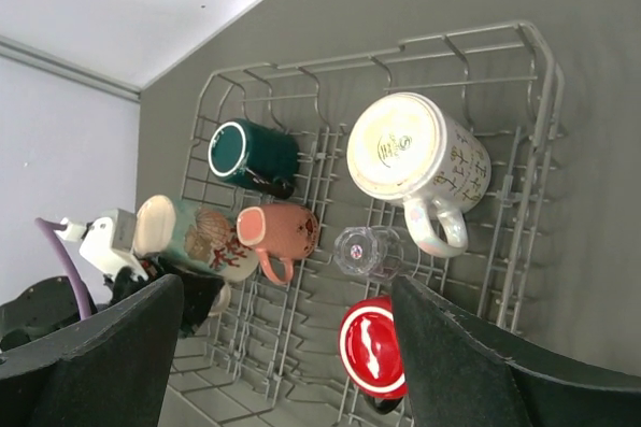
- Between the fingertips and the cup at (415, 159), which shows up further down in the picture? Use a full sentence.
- In the picture, the fingertips appear further down.
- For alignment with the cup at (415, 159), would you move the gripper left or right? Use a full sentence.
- Relative to the end effector, the cup at (415, 159) falls on the right.
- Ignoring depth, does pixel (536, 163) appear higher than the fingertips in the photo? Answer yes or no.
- Yes.
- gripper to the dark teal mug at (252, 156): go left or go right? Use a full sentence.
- In the photo, the dark teal mug at (252, 156) is found to the left of the gripper.
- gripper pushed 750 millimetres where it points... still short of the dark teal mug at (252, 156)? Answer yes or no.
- no
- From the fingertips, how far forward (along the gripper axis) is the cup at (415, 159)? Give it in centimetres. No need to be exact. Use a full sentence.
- Moving straight along its axis, the tool tip reaches the level of the cup at (415, 159) after 16 centimetres.
